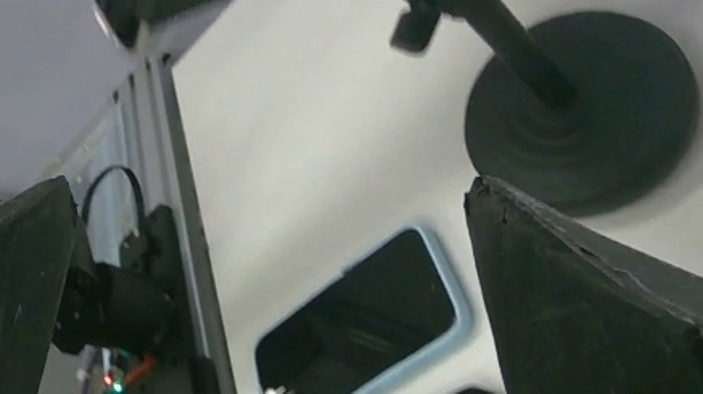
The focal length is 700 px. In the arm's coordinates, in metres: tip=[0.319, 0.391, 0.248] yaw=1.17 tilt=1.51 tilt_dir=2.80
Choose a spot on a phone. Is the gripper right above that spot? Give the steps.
Phone: pixel (382, 324)
Spot straight below the gripper: (652, 381)
Offset right in the picture ≈ -0.131 m
Offset up in the picture ≈ 0.051 m
Picture right, in the arm's axes = (cos(yaw), sin(yaw)) = (cos(1.17), sin(1.17)) = (0.390, 0.921)
Picture up, in the arm's axes = (-sin(yaw), cos(yaw)) = (-0.921, 0.390)
Move = offset right × picture right + offset up × picture up = -0.131 × (0.390, 0.921) + 0.051 × (-0.921, 0.390) = (-0.098, -0.101) m
New position = tip + move = (0.319, 0.391) + (-0.098, -0.101) = (0.221, 0.290) m
Distance to move = √((-0.098)² + (-0.101)²) = 0.141 m
Lined up (within 0.02 m)? 0.141 ≥ 0.02, so no
